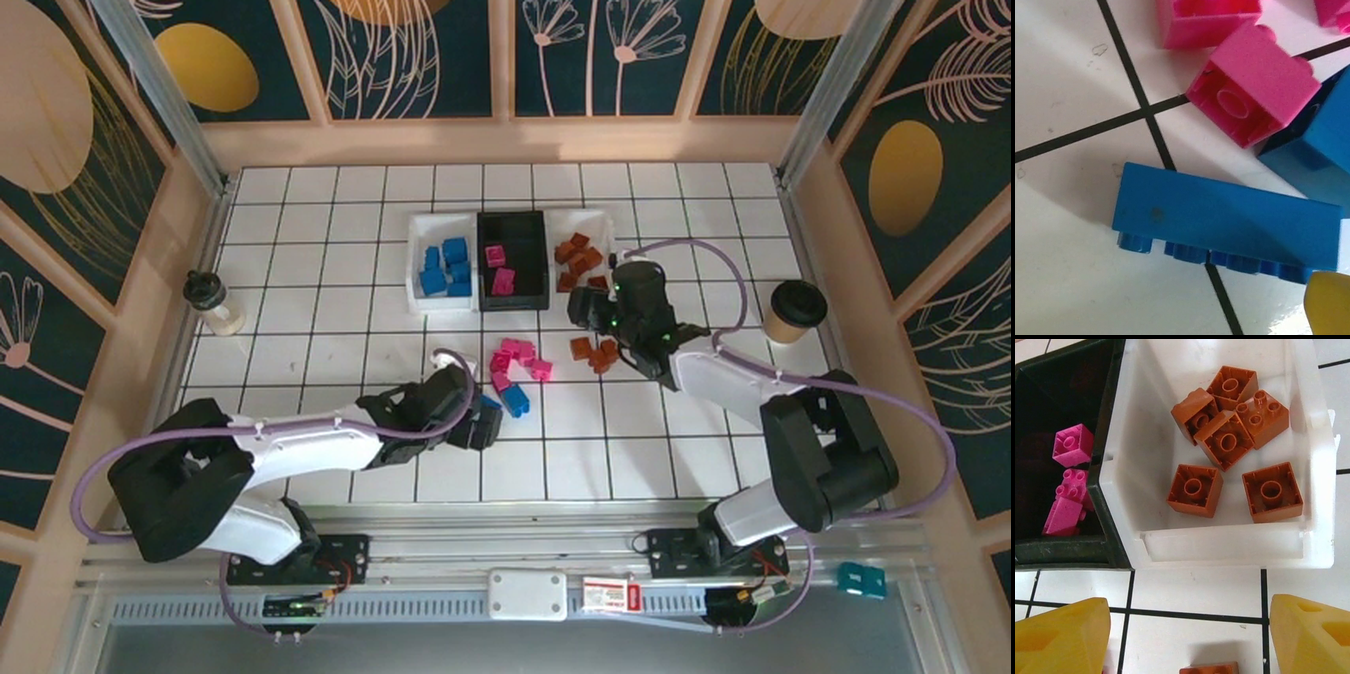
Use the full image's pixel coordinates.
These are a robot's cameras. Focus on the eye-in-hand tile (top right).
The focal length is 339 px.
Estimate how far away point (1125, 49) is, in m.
0.13
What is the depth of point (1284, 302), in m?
0.12
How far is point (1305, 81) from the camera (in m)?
0.10
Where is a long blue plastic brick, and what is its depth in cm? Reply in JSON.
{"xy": [1229, 225], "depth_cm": 9.3}
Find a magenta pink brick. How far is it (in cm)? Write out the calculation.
Position in the image: (1250, 86)
Edges: (1214, 51), (1292, 120)
Size in the image = √((1292 − 1214)² + (120 − 51)²) = 104 px
Real size ≈ 3.1 cm
Depth = focal length × real size / size in the image = 339 × 3.1 / 104 = 10.1 cm
